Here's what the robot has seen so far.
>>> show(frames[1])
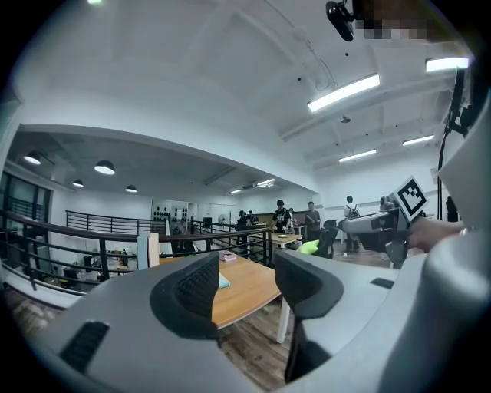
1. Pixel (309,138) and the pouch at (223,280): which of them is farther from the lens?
Pixel (309,138)
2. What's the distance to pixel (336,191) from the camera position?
4.22 m
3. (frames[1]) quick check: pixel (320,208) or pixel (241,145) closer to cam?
Pixel (241,145)
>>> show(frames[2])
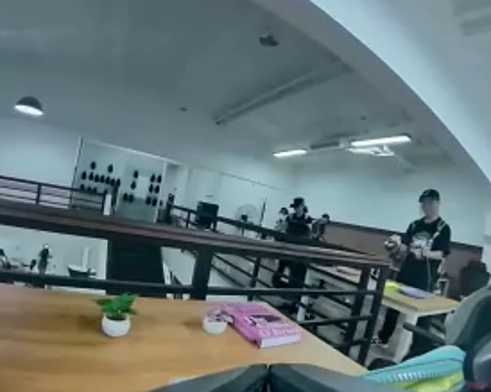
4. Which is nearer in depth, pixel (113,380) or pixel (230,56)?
Pixel (113,380)
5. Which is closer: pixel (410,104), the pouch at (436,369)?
The pouch at (436,369)
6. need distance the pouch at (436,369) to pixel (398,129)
5.39 m
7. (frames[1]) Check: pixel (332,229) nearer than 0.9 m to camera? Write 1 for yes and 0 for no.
0
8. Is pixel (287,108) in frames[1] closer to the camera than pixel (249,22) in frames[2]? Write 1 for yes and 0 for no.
1
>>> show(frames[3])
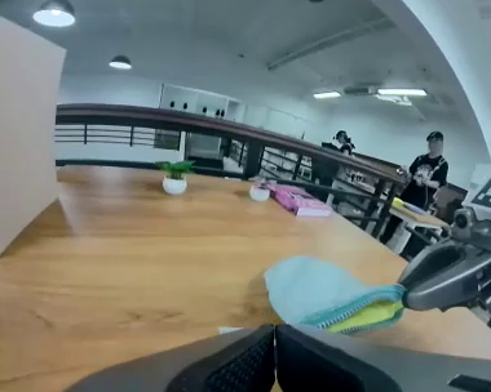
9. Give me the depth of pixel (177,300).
0.20 m
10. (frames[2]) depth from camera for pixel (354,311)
1.72 m
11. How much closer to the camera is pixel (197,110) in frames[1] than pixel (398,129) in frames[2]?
3.03 m
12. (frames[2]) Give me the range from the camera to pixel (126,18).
3.25 m
